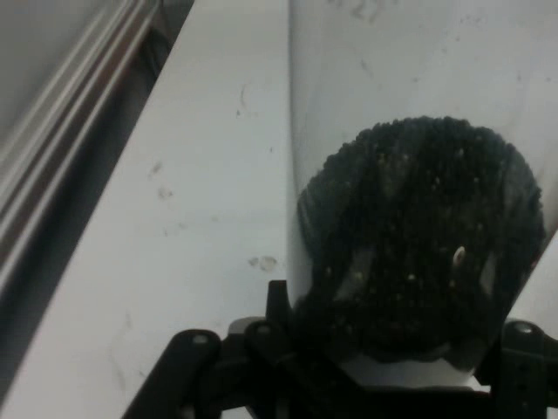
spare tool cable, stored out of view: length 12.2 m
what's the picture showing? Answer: A black gripper is in front of a rounded mass of dark grainy stuff that looks to be behind clear material, over a white surface with smudges.
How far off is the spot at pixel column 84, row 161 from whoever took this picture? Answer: 62.5 centimetres.
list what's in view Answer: A black gripper, a rounded dark grainy mass behind something clear, a smudged white surface and a long rail on the left.
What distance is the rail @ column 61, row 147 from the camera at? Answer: 58.4 centimetres.
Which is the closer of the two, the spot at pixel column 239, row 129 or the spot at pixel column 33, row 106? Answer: The spot at pixel column 239, row 129.
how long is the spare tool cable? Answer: The spare tool cable is 12.2 m long.
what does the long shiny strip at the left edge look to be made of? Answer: Metal, by the look of it.
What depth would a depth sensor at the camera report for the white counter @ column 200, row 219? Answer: 41.1 centimetres.
